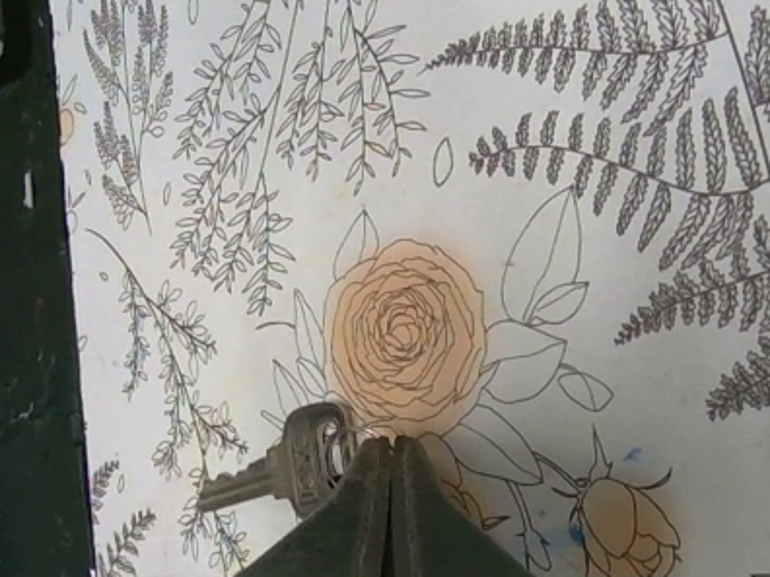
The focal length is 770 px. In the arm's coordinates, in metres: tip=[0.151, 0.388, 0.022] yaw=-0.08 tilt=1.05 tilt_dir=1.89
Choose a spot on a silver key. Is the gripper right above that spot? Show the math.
Silver key: at (302, 473)
Spot straight below the gripper: (412, 452)
Offset right in the image ≈ -0.029 m
Offset up in the image ≈ -0.006 m
Image right, in the arm's axes = (cos(yaw), sin(yaw)) = (cos(-0.08), sin(-0.08)) = (0.997, -0.080)
Image up, in the arm's axes = (-sin(yaw), cos(yaw)) = (0.080, 0.997)
Move = offset right × image right + offset up × image up = -0.029 × (0.997, -0.080) + (-0.006) × (0.080, 0.997) = (-0.029, -0.004) m
New position = tip + move = (0.151, 0.388) + (-0.029, -0.004) = (0.122, 0.384) m
Distance to move = √((-0.029)² + (-0.004)²) = 0.029 m
Lined up (within 0.02 m)? 0.029 ≥ 0.02, so no
